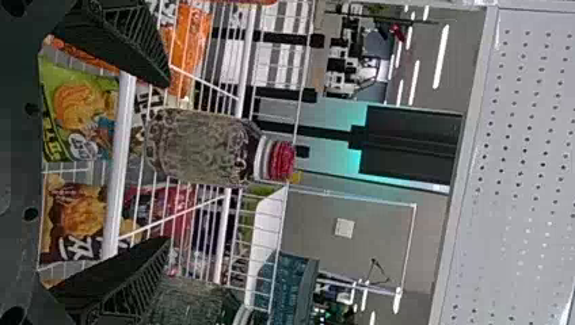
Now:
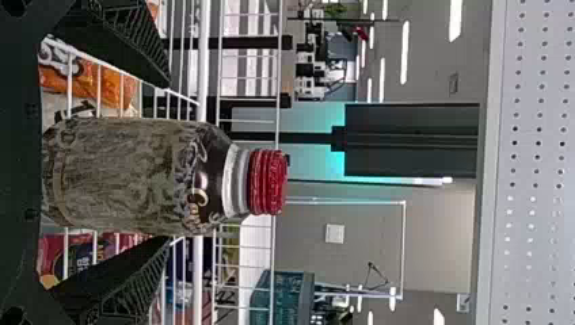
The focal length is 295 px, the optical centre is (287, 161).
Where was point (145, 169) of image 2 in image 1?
[213, 144]
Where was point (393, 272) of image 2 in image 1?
[396, 271]
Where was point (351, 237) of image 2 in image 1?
[360, 234]
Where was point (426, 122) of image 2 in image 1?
[443, 131]
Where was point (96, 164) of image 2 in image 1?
[186, 138]
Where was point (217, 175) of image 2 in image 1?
[253, 151]
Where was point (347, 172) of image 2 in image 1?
[362, 170]
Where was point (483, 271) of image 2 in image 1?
[444, 255]
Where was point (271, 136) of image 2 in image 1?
[294, 128]
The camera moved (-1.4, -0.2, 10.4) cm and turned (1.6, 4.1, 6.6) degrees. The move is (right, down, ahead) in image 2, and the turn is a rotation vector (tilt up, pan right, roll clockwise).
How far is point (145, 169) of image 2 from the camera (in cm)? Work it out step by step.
Match in image 1: (213, 144)
Lens distortion: small
Without the rotation = (213, 144) rotated by (-1.6, -4.1, -6.6) degrees = (189, 162)
Disparity in x = 189 - 145 = 44 px
Pixels from centre = 189 - 287 = -98 px
Depth = (focal length * move right - pixels from centre * move ahead) / disparity = (295 * (-1.4) - (-98) * 10.4) / 44 = (-413 - (-1019.2)) / 44 = 606.2 / 44 = 13.8 cm
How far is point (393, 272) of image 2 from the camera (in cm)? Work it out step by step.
Match in image 1: (396, 271)
Lens distortion: small
Without the rotation = (396, 271) rotated by (-1.6, -4.1, -6.6) degrees = (386, 266)
Disparity in x = 386 - 393 = -7 px, too small to triangulate
Estimated depth ≈ 196.4 cm
